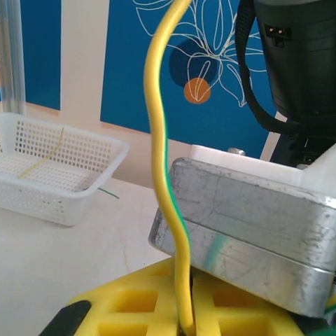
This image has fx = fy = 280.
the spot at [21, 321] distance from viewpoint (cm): 37.3
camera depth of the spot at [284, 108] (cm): 13.4
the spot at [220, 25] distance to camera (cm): 56.5
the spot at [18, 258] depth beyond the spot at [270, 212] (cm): 40.5
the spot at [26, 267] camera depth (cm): 44.6
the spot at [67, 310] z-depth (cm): 6.2
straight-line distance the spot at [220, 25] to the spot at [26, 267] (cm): 57.7
